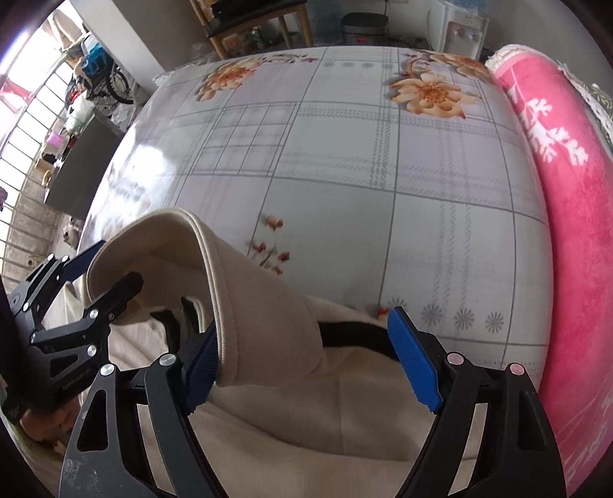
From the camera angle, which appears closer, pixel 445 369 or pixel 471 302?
pixel 445 369

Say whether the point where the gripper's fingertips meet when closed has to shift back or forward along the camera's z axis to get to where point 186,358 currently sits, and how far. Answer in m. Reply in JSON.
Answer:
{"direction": "back", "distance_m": 0.058}

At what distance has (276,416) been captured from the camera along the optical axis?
136mm

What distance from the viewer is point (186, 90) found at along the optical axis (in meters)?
0.27

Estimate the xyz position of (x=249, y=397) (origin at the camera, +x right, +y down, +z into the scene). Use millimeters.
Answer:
(-47, 107, 145)

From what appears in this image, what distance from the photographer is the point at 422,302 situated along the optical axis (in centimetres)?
14.1

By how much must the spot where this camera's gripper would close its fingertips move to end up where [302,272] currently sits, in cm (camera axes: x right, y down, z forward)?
(-0.9, -2.2, 3.5)

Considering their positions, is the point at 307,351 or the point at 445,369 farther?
the point at 307,351

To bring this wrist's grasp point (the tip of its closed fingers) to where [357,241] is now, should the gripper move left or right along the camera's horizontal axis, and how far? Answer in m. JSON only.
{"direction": "right", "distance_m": 0.030}

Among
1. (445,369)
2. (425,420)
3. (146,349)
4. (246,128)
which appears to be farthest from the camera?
(246,128)

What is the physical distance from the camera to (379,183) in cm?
17.1

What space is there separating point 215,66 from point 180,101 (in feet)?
0.30

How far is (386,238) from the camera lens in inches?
6.25

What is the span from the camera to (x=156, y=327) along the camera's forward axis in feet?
0.55

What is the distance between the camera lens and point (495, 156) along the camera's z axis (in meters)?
0.15

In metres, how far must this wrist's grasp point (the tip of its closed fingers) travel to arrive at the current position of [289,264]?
0.05

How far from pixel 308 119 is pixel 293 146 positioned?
0.04 m

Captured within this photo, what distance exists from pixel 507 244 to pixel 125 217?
0.38 meters

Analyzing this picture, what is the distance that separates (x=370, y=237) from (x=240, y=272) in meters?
0.09

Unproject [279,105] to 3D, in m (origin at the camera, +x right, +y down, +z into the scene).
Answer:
(-0.036, -0.156, 0.215)

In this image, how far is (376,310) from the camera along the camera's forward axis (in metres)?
0.15

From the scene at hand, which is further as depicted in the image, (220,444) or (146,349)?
(146,349)

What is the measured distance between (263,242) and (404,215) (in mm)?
106

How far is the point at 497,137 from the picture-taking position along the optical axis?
0.498ft

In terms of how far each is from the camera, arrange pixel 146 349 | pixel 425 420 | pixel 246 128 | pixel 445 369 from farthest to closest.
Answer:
pixel 246 128
pixel 146 349
pixel 425 420
pixel 445 369

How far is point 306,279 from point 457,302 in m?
0.11

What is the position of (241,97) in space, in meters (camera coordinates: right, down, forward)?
(-0.087, -0.187, 0.233)
